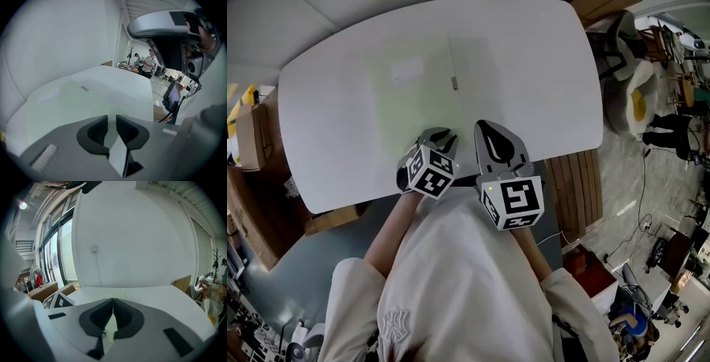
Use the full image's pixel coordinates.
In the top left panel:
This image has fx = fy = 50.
(1) Nearer to camera: the spot at pixel (91, 48), or the spot at pixel (112, 90)?
Solution: The spot at pixel (112, 90).
(2) Camera distance of the spot at pixel (131, 95) (centimetres)?
Solution: Depth: 26.1 cm.
(3) Note to self: check how much farther the spot at pixel (134, 48) is from the camera than the spot at pixel (95, 66). [centimetres]
Solution: My estimate is 275.8 cm.
